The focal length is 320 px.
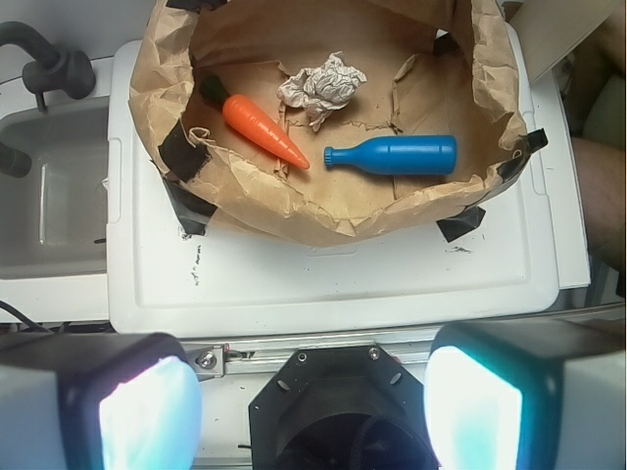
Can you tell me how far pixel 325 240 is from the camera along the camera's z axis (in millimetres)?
176

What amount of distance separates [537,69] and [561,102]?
4.7cm

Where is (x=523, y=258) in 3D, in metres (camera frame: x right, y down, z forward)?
(0.204, 0.017, 0.282)

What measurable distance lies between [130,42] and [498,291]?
431mm

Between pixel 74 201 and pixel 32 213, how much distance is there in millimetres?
57

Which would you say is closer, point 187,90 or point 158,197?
point 187,90

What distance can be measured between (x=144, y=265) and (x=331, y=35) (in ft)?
0.911

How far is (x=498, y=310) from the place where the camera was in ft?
0.911

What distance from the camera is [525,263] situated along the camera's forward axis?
0.282m

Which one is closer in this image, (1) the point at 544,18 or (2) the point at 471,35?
(2) the point at 471,35

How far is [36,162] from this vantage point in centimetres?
34.8

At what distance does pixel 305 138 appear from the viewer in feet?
0.980

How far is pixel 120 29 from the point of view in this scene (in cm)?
29.8

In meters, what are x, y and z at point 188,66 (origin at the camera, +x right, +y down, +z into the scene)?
(-0.072, -0.115, 0.208)

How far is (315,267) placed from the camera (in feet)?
0.943

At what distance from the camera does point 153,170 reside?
0.301 m

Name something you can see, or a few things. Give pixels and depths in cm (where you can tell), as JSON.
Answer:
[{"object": "paper bin", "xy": [323, 210]}, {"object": "white bench", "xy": [323, 285], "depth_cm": 28.6}, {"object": "carrot", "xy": [262, 130], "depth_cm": 27.3}]

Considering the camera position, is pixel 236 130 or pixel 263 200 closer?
pixel 263 200
